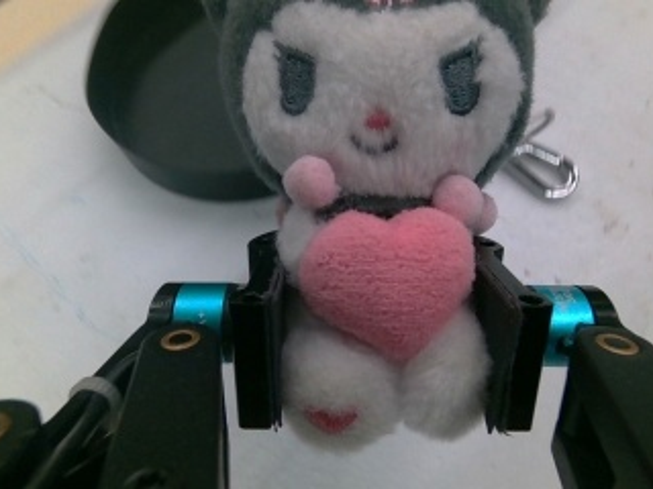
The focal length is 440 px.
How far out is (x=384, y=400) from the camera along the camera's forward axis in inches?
3.20

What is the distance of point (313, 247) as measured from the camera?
0.263 feet

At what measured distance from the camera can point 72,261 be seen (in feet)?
0.70

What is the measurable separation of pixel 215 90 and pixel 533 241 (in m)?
0.19

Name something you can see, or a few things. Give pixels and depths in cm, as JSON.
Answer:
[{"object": "plush toy", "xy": [384, 204], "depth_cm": 8.7}]

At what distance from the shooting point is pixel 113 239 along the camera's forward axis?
21.7cm

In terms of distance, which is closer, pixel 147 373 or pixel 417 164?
pixel 147 373

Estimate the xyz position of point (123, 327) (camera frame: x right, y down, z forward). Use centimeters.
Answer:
(-9.2, 3.7, 19.9)

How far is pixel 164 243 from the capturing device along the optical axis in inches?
8.46

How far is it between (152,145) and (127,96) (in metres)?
0.04

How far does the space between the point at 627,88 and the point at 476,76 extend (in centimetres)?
22.3

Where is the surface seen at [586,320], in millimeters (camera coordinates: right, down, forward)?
(47, 14, 80)

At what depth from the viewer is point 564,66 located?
0.25m

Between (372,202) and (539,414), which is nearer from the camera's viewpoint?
(372,202)

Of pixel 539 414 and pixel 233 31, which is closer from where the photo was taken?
pixel 233 31

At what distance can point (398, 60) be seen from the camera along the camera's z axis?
0.248 feet

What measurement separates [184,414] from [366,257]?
0.124 feet

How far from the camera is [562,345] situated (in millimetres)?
79
